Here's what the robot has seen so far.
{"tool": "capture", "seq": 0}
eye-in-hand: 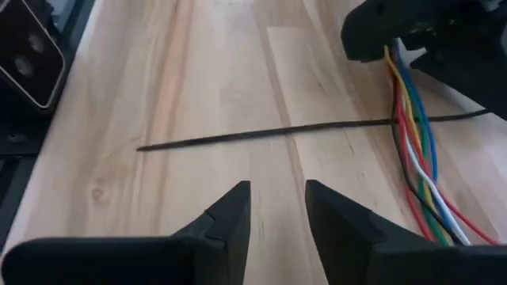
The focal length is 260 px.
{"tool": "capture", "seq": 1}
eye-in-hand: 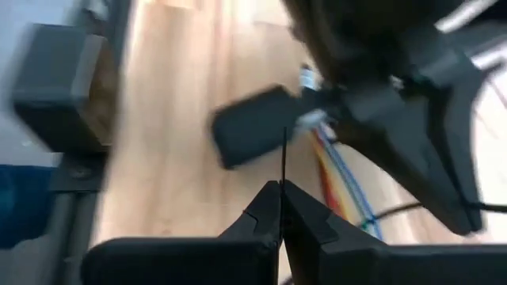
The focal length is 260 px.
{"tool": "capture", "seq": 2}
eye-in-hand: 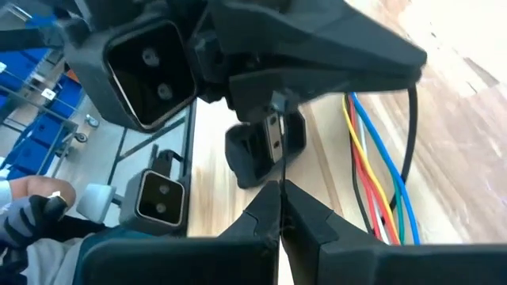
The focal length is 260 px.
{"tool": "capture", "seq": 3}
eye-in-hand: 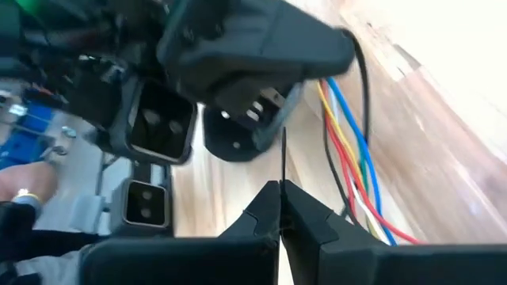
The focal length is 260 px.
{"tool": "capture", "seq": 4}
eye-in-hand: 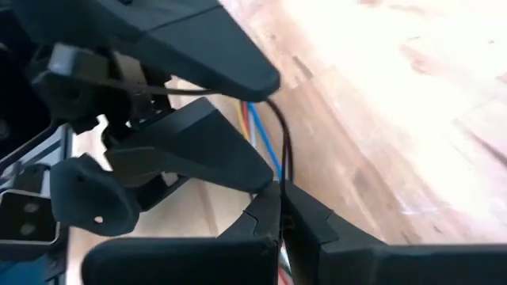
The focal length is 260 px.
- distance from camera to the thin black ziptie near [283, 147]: 16.7 centimetres.
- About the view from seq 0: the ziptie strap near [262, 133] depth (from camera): 15.9 centimetres.
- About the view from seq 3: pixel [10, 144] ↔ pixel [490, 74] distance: 345.4 centimetres.
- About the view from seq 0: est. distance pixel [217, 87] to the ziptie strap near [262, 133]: 4.7 centimetres.
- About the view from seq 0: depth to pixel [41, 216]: 11.7 centimetres.
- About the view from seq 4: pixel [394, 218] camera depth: 12.9 centimetres.
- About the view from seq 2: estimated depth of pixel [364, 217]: 15.1 centimetres.
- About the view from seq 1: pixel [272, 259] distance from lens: 3.5 centimetres.
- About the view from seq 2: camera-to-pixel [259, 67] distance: 13.0 centimetres.
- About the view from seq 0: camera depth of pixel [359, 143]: 16.5 centimetres.
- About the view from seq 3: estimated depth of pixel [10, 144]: 249.7 centimetres.
